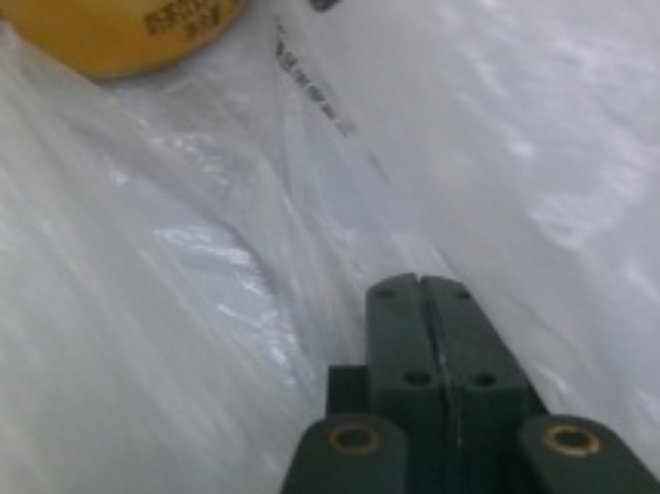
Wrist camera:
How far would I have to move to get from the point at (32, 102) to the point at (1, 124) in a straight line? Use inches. roughly 0.2 in
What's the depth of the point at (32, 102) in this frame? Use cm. roughly 11.1 cm
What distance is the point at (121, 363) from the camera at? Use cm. roughly 9.6 cm
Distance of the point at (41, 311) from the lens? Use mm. roughly 97 mm
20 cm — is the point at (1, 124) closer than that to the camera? yes
